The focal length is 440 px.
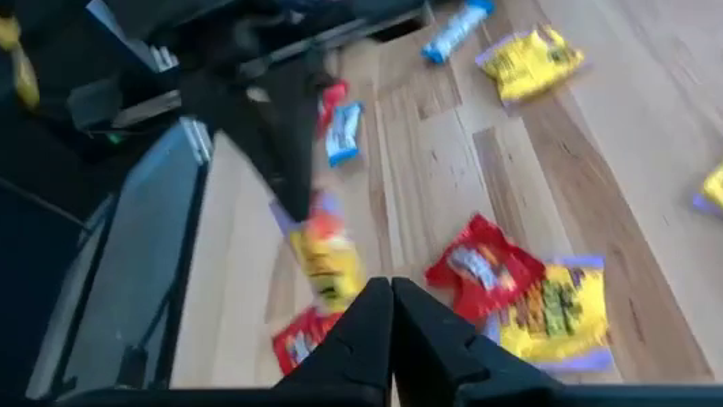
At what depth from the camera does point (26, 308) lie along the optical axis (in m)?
1.88

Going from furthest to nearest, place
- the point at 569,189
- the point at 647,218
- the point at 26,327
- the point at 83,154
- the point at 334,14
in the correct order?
the point at 26,327 → the point at 83,154 → the point at 569,189 → the point at 647,218 → the point at 334,14

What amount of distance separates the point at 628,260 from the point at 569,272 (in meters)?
0.04

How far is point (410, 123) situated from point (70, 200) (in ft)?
7.67

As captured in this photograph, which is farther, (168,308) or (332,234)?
(168,308)

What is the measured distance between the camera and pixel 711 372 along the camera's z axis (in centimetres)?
23.9

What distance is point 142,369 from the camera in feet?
1.28

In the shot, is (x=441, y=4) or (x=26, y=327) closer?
(x=441, y=4)

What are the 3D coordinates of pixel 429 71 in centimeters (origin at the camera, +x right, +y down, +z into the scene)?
(7.2, -14.0, 47.5)

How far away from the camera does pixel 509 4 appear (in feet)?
1.56

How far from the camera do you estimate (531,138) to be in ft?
1.22

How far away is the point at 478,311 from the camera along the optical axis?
29.1cm

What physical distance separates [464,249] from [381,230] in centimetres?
8.7

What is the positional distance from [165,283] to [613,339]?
423 millimetres

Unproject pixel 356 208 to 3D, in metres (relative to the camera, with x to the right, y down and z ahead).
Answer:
(-0.005, 0.005, 0.414)

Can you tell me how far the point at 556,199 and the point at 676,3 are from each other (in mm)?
212

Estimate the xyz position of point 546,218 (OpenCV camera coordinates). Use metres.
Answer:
(0.137, 0.011, 0.329)

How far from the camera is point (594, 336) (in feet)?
0.86

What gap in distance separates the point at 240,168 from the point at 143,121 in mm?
292

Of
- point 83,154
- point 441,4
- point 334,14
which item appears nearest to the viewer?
point 334,14

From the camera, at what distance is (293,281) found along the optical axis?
39.9cm

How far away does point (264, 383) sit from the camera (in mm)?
354
